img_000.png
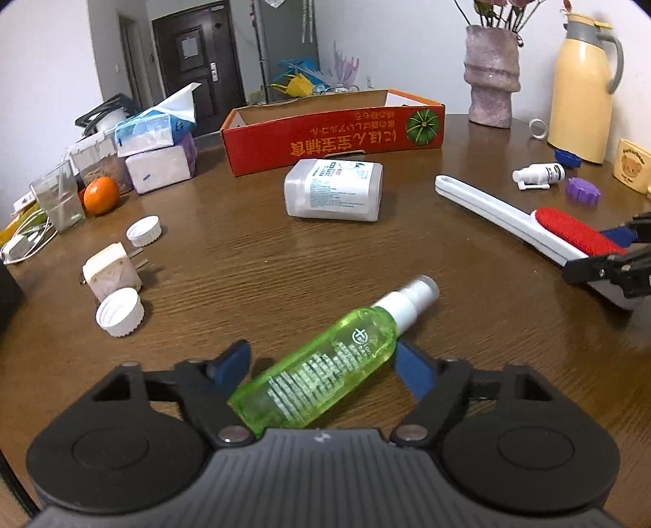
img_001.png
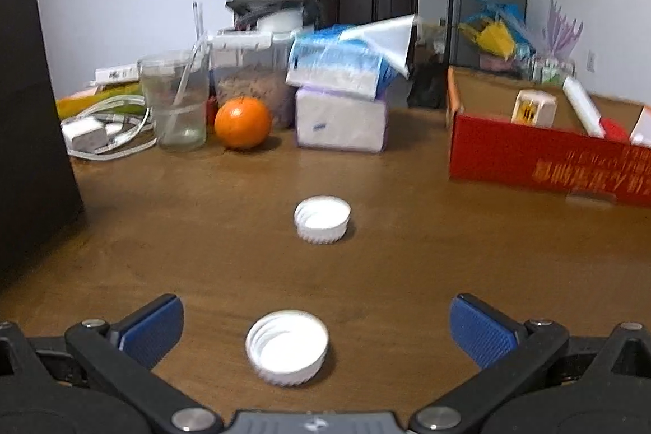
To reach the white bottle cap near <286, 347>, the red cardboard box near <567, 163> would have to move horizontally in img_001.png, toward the left.
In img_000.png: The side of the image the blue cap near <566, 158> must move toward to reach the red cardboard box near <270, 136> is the left.
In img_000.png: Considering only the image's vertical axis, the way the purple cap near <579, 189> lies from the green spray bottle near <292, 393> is up.
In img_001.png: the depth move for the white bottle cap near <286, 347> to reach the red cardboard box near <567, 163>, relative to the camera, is farther
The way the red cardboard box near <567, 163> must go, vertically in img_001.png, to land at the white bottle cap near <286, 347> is down.
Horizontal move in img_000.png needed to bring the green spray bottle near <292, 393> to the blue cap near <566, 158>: right.
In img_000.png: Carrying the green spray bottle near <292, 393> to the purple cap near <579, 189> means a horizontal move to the right in the frame.
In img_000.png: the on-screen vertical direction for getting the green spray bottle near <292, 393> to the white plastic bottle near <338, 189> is up
